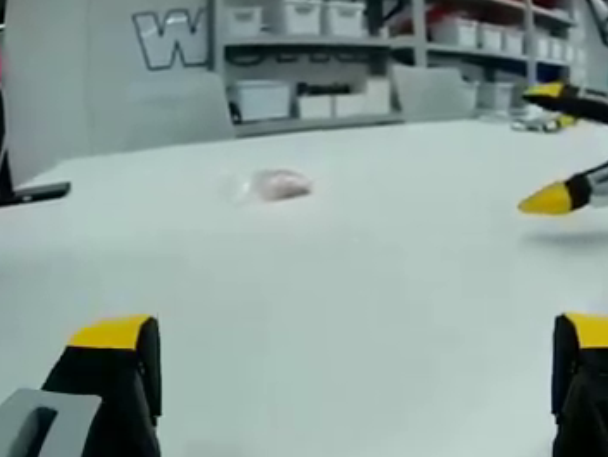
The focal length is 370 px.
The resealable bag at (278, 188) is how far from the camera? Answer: 0.485 m
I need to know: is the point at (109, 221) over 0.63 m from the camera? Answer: No
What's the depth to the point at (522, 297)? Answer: 0.210 m
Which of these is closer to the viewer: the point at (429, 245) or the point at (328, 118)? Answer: The point at (429, 245)
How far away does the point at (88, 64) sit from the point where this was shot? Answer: 2.190 m
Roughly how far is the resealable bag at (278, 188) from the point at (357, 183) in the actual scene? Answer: 0.125 m
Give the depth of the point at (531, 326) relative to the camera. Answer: 0.181 m
